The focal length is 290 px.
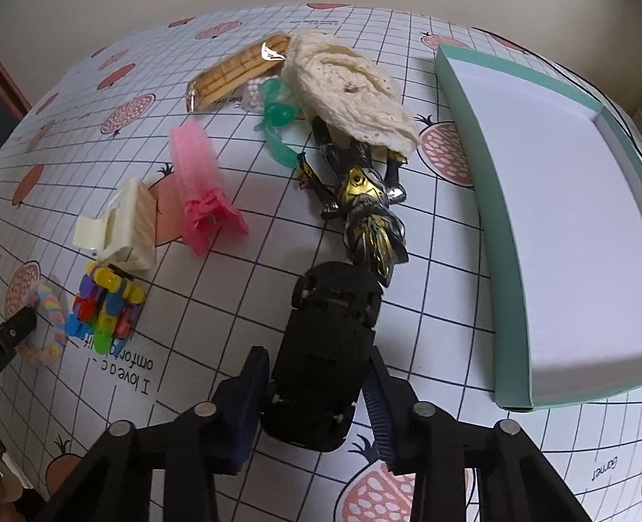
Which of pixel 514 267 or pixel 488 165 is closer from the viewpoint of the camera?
pixel 514 267

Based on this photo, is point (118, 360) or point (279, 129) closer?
point (118, 360)

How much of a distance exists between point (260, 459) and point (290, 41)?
0.797 feet

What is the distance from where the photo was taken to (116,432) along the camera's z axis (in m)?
0.056

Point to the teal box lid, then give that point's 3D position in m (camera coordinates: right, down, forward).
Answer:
(487, 207), at (0.093, -0.031, 0.143)

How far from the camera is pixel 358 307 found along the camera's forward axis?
10.7 centimetres

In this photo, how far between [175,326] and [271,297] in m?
0.055

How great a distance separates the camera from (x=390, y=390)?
87mm

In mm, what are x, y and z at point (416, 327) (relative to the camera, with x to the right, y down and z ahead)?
(45, 31, 132)

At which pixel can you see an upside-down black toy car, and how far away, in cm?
(325, 347), 10.3 cm

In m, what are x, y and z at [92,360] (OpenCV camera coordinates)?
(-0.138, 0.058, 0.131)

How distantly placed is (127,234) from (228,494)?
0.138m

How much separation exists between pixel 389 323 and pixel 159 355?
119mm

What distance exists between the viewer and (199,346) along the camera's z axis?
133mm

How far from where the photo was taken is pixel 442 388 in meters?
0.118

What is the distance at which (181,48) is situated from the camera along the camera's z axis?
1.002 ft

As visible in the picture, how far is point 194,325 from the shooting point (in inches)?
5.42

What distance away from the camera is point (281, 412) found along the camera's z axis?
0.314 ft

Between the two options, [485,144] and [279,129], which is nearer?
[485,144]
